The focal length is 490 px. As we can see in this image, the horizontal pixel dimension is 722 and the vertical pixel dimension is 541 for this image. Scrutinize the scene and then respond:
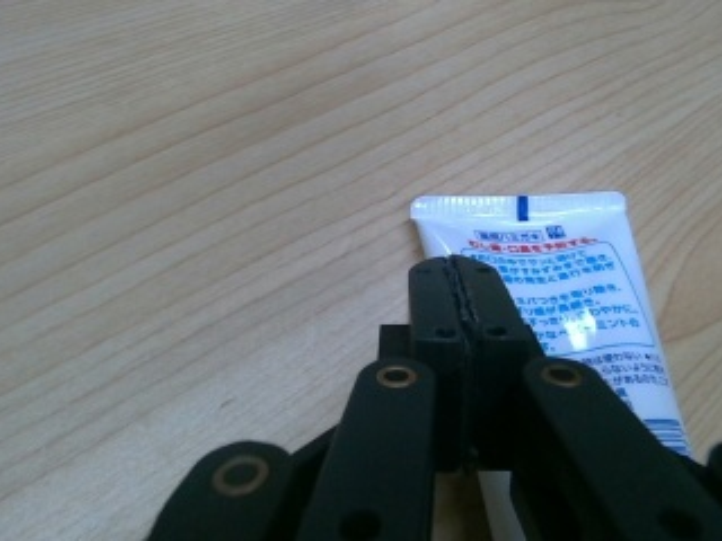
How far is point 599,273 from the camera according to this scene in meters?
0.114

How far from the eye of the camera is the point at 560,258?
0.386 ft

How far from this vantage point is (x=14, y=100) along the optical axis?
150 mm

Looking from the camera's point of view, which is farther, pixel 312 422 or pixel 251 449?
pixel 312 422

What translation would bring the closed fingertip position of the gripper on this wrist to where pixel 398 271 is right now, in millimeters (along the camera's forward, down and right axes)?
(21, -7, -8)

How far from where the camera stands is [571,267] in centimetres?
11.6

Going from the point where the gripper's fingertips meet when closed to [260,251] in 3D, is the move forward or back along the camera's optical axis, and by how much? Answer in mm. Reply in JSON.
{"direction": "forward", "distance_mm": 22}

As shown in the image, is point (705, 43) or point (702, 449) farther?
point (705, 43)

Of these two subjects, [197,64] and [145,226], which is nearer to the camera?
[145,226]

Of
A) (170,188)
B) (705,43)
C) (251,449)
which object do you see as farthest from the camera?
(705,43)

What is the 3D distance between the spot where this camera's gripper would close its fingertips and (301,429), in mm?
44

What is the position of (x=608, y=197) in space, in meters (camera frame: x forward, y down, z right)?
(0.138, -0.022, 0.072)

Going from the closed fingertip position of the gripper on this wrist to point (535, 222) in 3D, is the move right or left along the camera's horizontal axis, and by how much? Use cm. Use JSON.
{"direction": "right", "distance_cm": 2.7}

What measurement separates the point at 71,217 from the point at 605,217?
14.3 centimetres

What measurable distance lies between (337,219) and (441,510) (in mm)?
78

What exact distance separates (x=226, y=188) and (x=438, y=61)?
8.3 centimetres

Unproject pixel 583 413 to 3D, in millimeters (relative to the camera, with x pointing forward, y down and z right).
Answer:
(62, 19, 29)

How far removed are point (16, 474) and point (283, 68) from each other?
0.424 feet

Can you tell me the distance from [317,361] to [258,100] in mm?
84

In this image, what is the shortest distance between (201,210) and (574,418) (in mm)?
111

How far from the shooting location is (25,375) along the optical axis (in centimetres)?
12.0

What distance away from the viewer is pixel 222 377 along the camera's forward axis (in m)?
0.121

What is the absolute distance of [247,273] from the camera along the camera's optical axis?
132mm

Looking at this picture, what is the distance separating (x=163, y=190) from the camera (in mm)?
140

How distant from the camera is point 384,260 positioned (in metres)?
0.135

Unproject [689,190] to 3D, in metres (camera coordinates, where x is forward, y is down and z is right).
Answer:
(0.148, -0.026, 0.105)

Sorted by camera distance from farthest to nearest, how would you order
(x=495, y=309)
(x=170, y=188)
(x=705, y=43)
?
(x=705, y=43), (x=170, y=188), (x=495, y=309)
